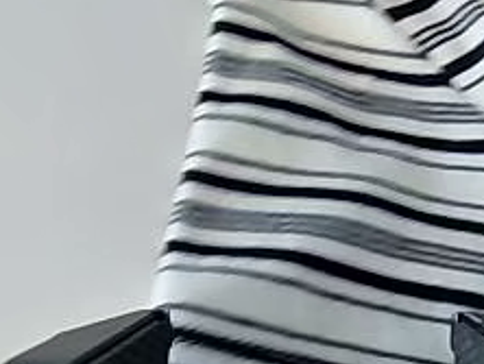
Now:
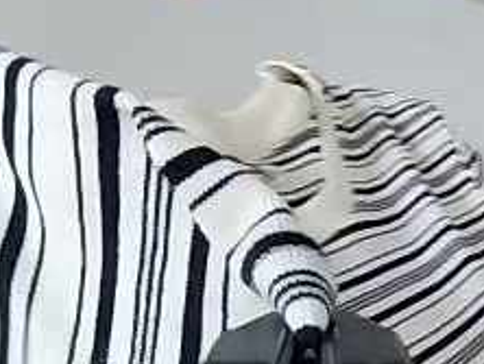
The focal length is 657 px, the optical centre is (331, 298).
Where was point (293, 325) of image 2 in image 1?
moved
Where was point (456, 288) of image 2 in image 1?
out of view
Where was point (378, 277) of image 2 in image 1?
out of view
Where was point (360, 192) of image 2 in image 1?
out of view
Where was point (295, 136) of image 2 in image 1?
out of view
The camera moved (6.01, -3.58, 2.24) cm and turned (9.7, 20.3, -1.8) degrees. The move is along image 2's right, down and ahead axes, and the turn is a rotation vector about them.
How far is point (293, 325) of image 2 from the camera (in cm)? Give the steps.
In image 1: it moved, so can't triangulate
Depth by eye ≈ 9.1 cm
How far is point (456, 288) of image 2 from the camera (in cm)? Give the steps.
In image 1: out of view, so can't triangulate
Depth by eye ≈ 25.9 cm
